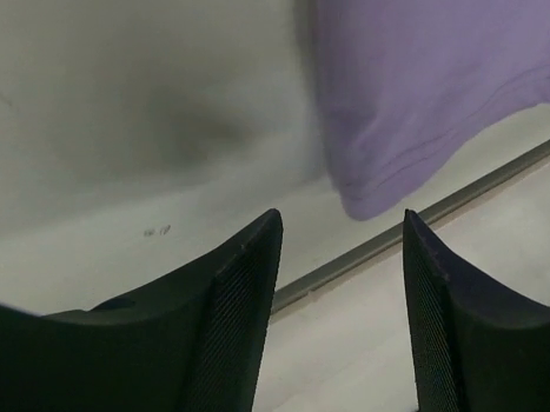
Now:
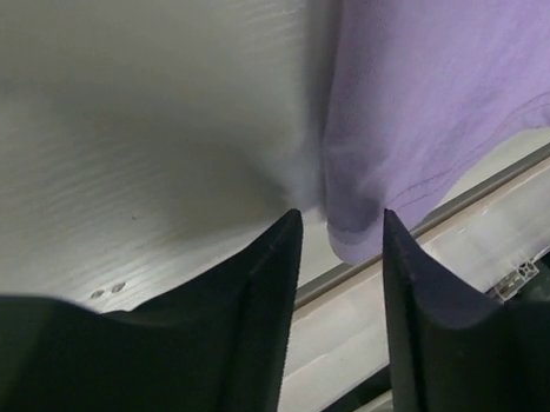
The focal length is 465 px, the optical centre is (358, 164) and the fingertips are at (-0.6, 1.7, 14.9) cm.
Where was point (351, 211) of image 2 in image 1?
[352, 171]
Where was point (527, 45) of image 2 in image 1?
[498, 18]
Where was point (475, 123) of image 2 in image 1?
[462, 91]
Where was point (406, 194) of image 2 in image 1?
[405, 157]
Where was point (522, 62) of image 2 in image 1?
[498, 35]
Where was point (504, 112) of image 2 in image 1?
[492, 83]
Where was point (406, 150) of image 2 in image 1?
[395, 114]
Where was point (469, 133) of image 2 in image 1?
[458, 101]
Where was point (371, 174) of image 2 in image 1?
[364, 135]
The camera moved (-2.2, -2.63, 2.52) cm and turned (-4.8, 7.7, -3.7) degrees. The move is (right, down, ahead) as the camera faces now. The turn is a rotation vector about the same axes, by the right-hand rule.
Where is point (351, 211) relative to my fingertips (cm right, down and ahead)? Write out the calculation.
Same point in image 1: (352, 171)
Lens distortion: small
Corrected for the turn = (352, 171) rotated by (4.8, -7.7, 3.7) degrees = (290, 129)
Disparity in y = 129 - 211 = -82 px
Pixels from centre = 129 - 164 = -35 px
Depth = (focal length * move down - pixels from centre * move ahead) / disparity = (465 * (-2.63) - (-35) * 2.52) / (-82) = (-1222.95 - (-88.2)) / (-82) = -1134.75 / (-82) = 13.8 cm
Right of the camera = (x - centre x) * depth / focal length = (351 - 358) * 13.8 / 465 = -0.2 cm
Down from the camera = (y - centre y) * depth / focal length = (211 - 164) * 13.8 / 465 = 1.4 cm
Offset = (right, down, depth) - fingertips = (-0.2, 1.4, 13.8) - (-0.6, 1.7, 14.9) = (0.4, -0.3, -1.1) cm
Would closing now pinch that exact spot? maybe
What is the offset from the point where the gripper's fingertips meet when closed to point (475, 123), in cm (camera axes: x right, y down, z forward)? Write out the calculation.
Same point in image 1: (462, 91)
Lens distortion: small
Corrected for the turn = (462, 91) rotated by (4.8, -7.7, 3.7) degrees = (405, 57)
Disparity in x = 405 - 475 = -70 px
Pixels from centre = 405 - 358 = 47 px
Depth = (focal length * move right - pixels from centre * move ahead) / disparity = (465 * (-2.2) - 47 * 2.52) / (-70) = (-1023 - 118.44) / (-70) = -1141.44 / (-70) = 16.3 cm
Right of the camera = (x - centre x) * depth / focal length = (475 - 358) * 16.3 / 465 = 4.1 cm
Down from the camera = (y - centre y) * depth / focal length = (123 - 164) * 16.3 / 465 = -1.4 cm
Offset = (right, down, depth) - fingertips = (4.1, -1.4, 16.3) - (-0.6, 1.7, 14.9) = (4.7, -3.1, 1.4) cm
Would closing now pinch that exact spot? no
